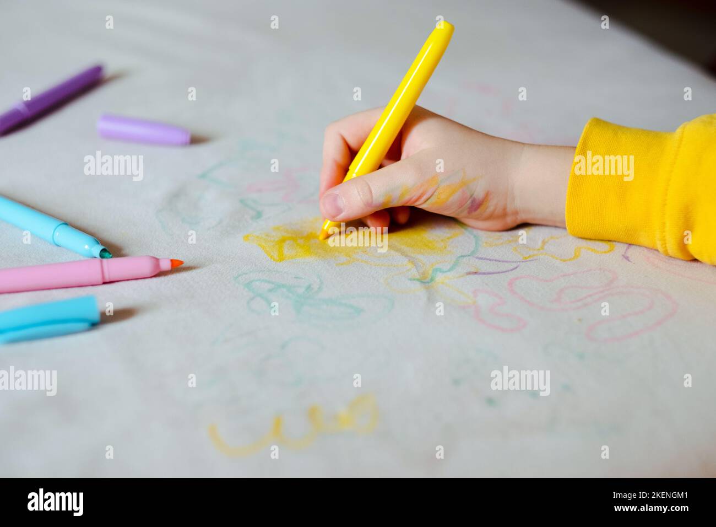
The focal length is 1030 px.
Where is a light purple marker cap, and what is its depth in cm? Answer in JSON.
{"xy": [141, 130], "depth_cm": 53.8}
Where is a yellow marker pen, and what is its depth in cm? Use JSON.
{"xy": [398, 109], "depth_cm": 45.8}
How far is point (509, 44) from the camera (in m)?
0.671
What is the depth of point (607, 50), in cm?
65.6
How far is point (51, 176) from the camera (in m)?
0.501
